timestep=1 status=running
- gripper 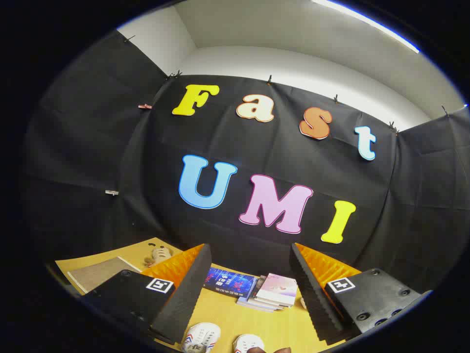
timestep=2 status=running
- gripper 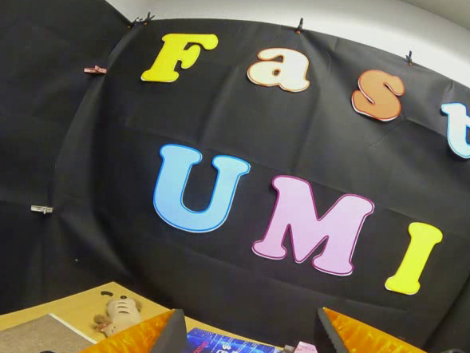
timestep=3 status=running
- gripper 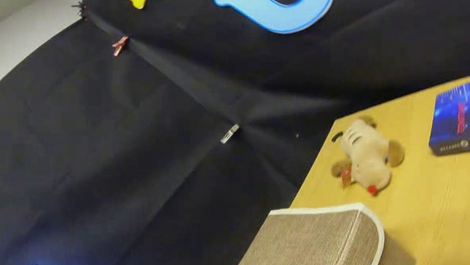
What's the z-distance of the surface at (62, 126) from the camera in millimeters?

Somewhere near 984 millimeters.

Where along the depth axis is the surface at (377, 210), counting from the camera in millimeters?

441 millimeters from the camera.

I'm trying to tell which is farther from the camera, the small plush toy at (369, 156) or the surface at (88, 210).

the surface at (88, 210)

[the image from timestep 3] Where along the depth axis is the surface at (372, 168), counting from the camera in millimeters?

It's roughly 475 millimeters from the lens.

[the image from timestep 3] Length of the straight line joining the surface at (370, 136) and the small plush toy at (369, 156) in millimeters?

68 millimeters or so.

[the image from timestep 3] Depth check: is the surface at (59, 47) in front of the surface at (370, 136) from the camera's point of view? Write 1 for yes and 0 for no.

0

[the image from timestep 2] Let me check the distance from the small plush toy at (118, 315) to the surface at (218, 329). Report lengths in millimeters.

approx 413 millimeters

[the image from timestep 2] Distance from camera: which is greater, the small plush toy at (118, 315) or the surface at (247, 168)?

It's the surface at (247, 168).

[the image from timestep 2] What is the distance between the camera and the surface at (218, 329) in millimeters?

Maybe 814 millimeters.

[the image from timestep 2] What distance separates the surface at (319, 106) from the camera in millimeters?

Around 921 millimeters.

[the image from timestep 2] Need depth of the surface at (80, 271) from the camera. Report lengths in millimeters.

The surface at (80, 271) sits about 1031 millimeters away.

